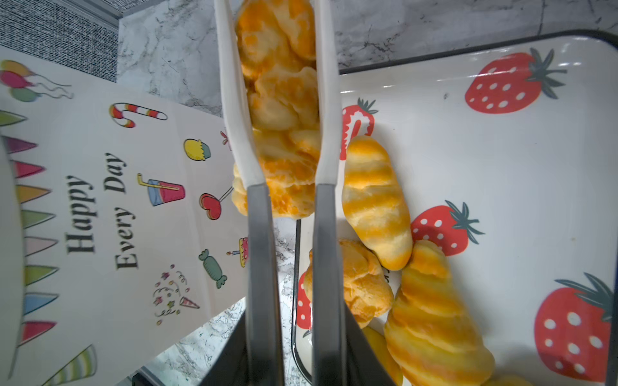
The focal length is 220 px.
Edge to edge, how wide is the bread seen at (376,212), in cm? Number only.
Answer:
6
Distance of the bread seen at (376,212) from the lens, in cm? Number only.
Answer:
21
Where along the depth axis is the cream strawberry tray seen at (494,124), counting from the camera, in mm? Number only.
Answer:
195
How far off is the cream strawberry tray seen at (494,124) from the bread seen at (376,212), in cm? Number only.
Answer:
13
